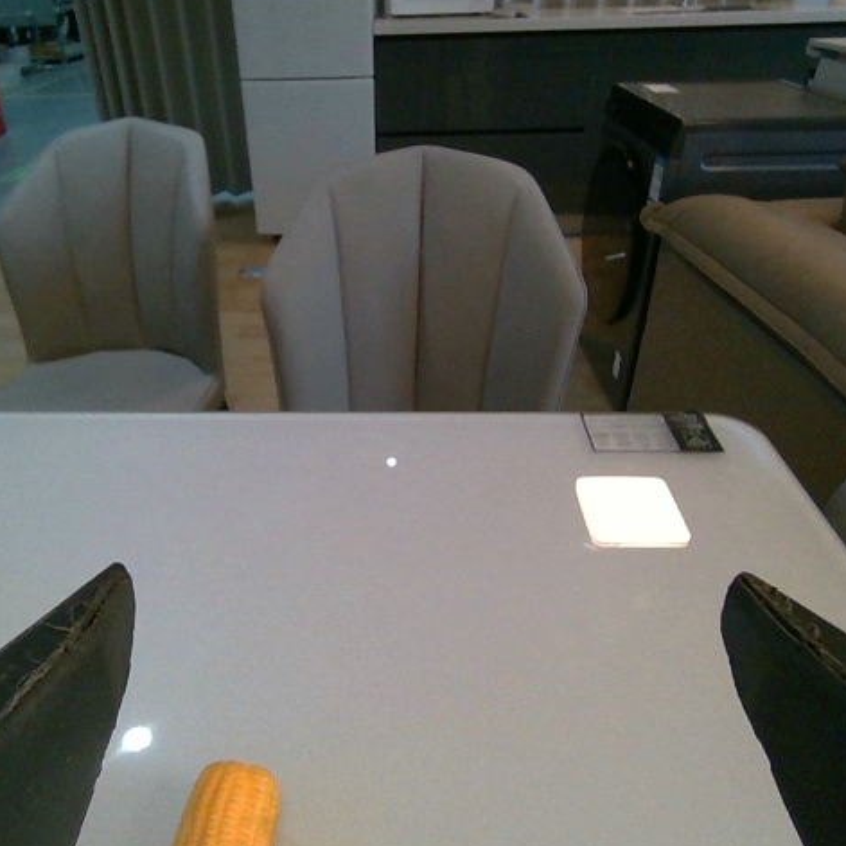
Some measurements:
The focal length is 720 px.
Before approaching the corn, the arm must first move 7.8cm to the left and 28.2cm down.
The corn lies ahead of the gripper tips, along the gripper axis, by 14.9cm.
